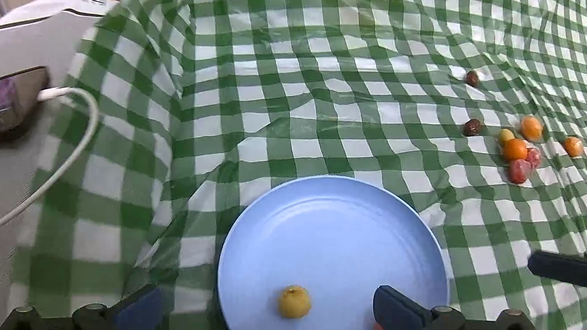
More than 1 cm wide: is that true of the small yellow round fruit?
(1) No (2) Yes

(2)

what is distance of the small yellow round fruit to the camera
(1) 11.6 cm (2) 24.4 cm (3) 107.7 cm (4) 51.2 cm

(2)

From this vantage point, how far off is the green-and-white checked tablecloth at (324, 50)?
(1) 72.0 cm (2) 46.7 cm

(2)

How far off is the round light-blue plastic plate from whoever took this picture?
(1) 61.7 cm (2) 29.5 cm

(2)

